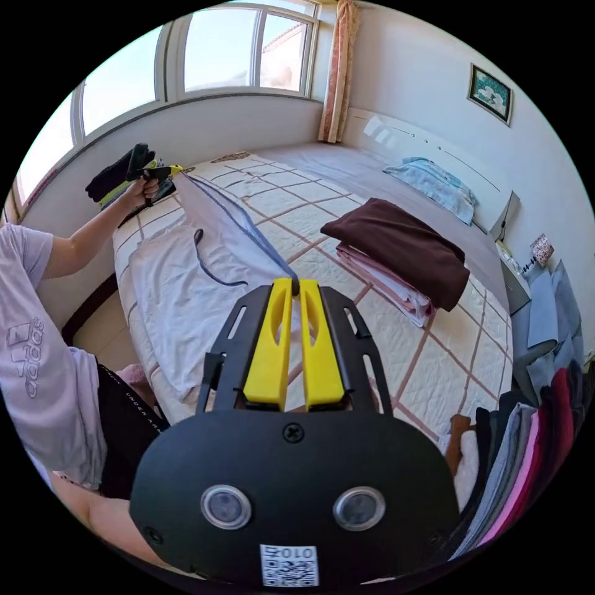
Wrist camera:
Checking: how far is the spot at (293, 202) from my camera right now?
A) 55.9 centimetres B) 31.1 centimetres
A

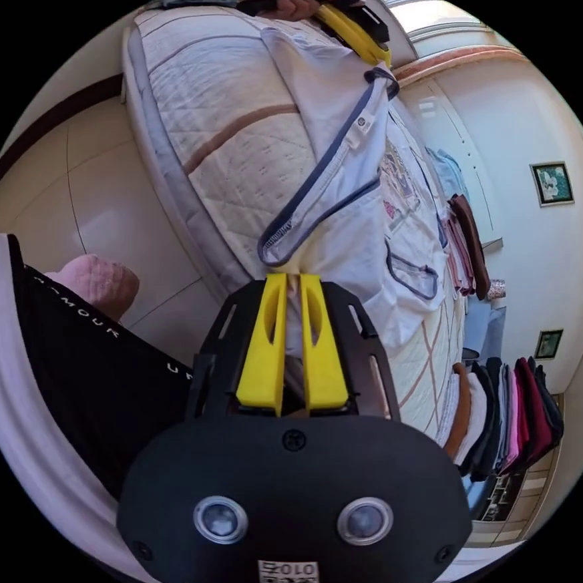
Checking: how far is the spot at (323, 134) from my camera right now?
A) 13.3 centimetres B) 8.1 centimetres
A

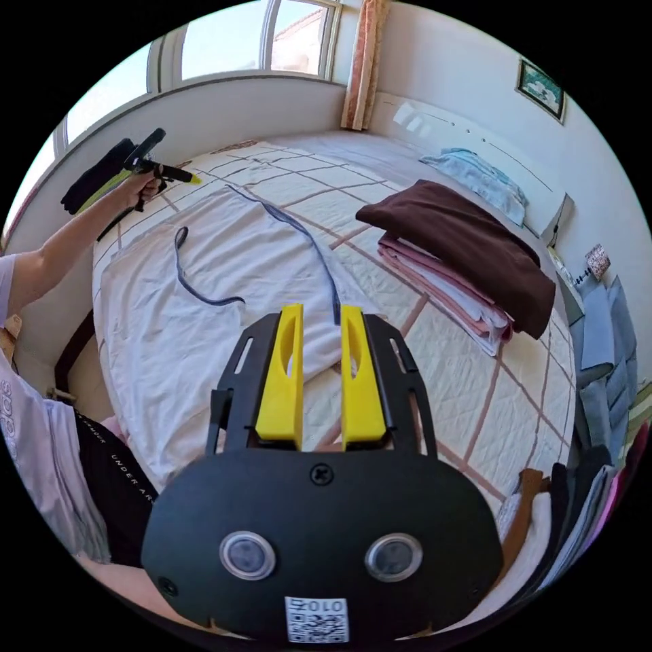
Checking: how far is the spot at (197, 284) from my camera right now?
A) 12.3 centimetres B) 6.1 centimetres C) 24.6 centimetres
C

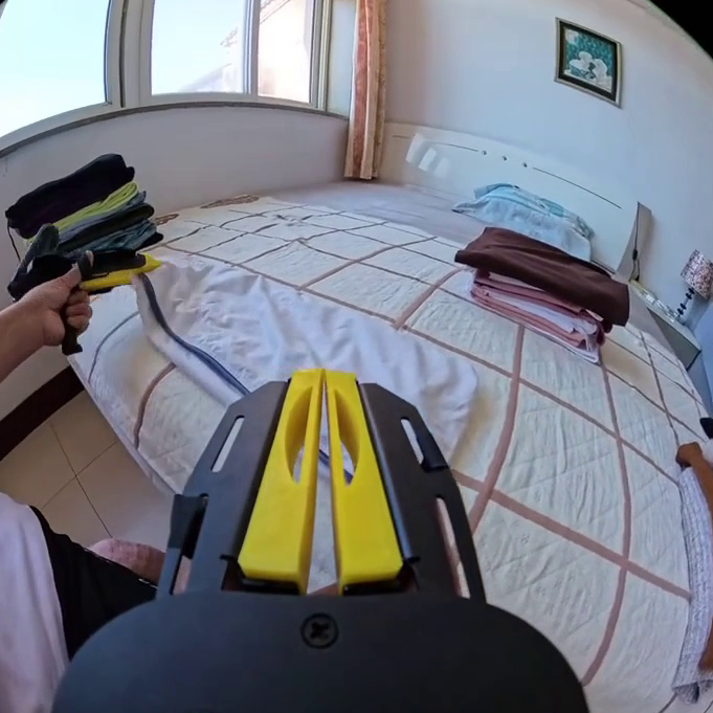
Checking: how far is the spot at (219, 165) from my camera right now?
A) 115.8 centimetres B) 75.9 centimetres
A

